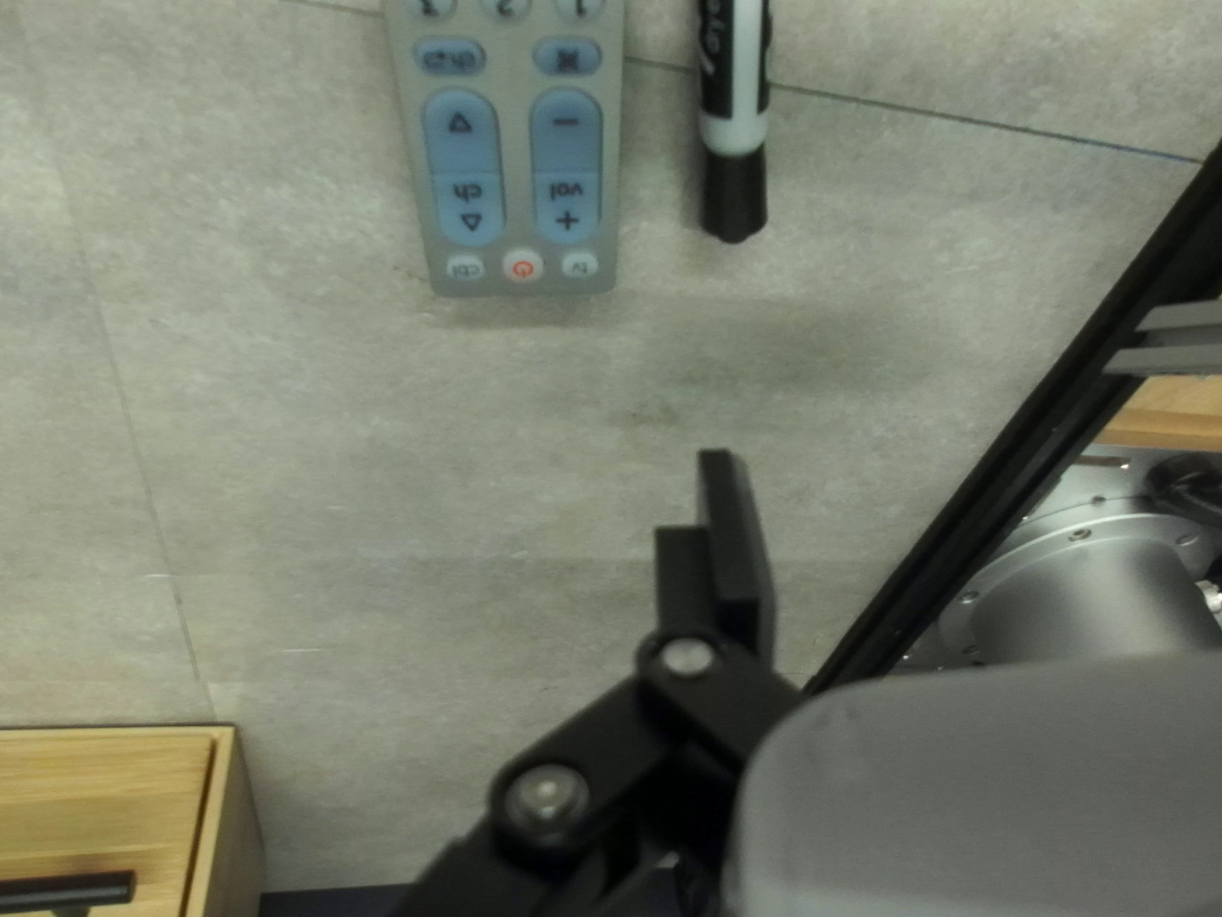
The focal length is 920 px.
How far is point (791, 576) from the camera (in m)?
0.396
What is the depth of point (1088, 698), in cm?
7.9
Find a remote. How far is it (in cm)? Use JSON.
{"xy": [515, 154], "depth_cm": 20.2}
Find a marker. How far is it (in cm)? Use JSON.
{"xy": [734, 120], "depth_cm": 20.9}
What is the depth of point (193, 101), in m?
0.207
